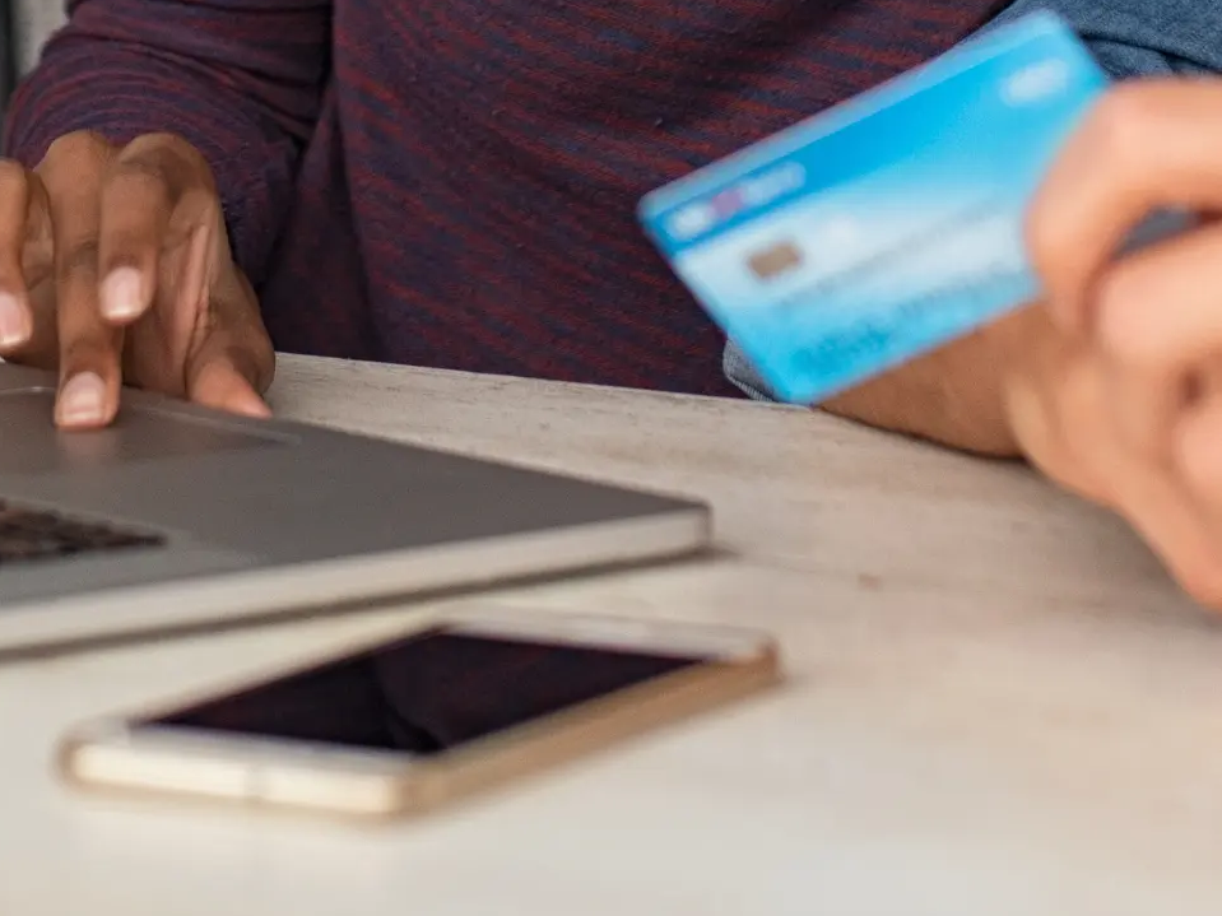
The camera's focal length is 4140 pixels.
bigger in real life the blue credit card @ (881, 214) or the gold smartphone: The gold smartphone.
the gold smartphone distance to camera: 29 inches.
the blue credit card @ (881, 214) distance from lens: 30 inches.
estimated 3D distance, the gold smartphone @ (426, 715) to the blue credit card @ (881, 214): 5 inches.
